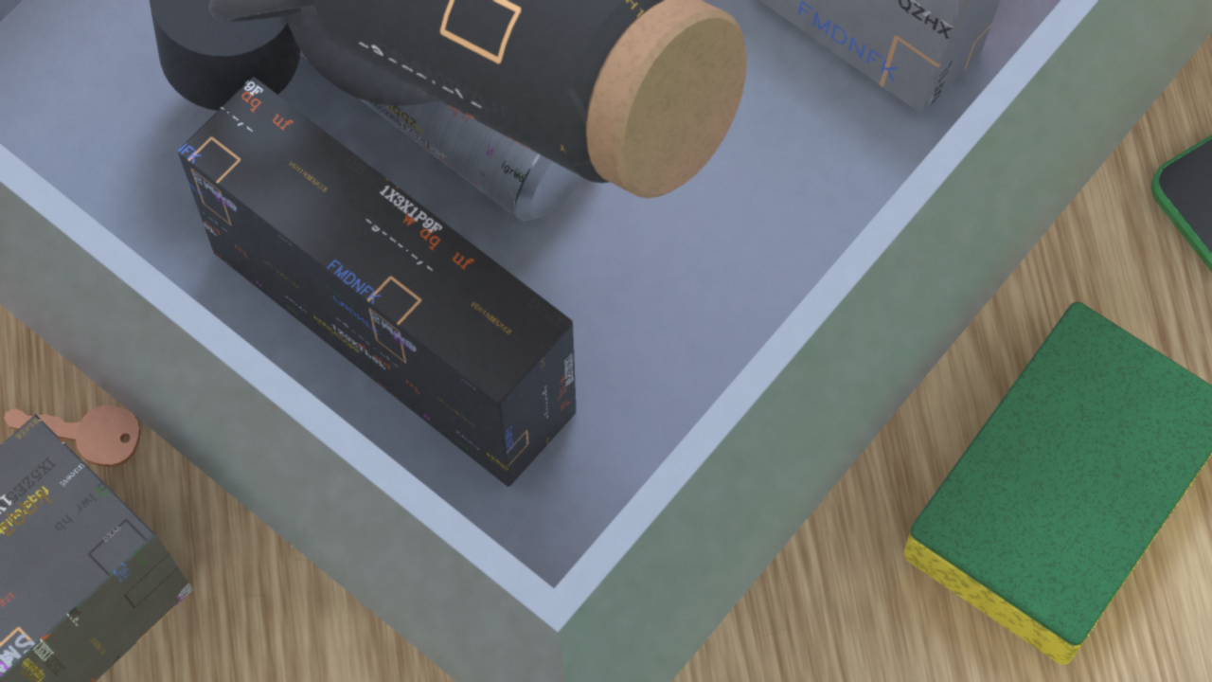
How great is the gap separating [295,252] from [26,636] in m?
0.17

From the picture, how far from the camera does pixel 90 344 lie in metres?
0.88

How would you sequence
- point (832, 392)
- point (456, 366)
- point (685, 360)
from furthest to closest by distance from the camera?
point (685, 360)
point (456, 366)
point (832, 392)

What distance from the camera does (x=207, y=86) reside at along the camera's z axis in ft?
3.02

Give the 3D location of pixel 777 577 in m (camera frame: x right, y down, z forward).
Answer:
(0.065, 0.089, 0.912)

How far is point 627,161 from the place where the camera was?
729 mm

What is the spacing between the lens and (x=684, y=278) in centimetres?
95.5

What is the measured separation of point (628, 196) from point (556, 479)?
0.12m

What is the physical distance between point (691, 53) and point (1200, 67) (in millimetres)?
337

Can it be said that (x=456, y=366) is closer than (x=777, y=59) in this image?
Yes

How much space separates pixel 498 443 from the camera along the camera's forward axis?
88.4 cm

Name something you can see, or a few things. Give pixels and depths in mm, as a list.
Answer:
- key (93, 433): 936 mm
- sponge (1066, 483): 886 mm

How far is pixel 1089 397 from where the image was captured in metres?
0.90

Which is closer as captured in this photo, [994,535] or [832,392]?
[832,392]

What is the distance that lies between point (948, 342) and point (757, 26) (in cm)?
16.0

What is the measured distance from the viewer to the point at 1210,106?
0.98 metres

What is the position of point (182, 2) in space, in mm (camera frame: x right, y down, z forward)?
(-158, -126, 903)

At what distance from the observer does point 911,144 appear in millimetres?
974
